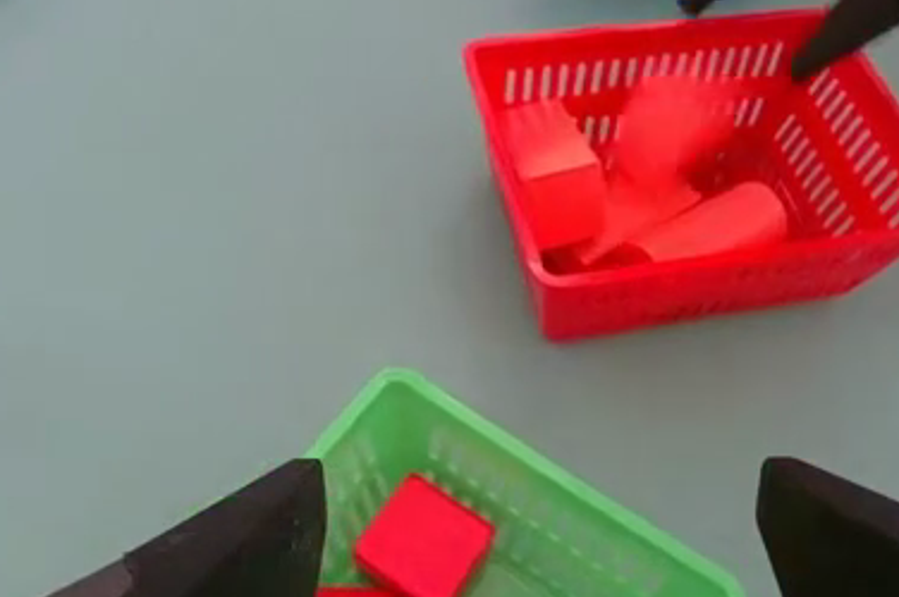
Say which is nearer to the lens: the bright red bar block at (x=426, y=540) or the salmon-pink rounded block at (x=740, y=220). the bright red bar block
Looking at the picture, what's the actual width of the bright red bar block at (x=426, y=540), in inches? about 1.2 inches
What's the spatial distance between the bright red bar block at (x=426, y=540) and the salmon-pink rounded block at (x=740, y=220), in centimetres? about 16.4 centimetres
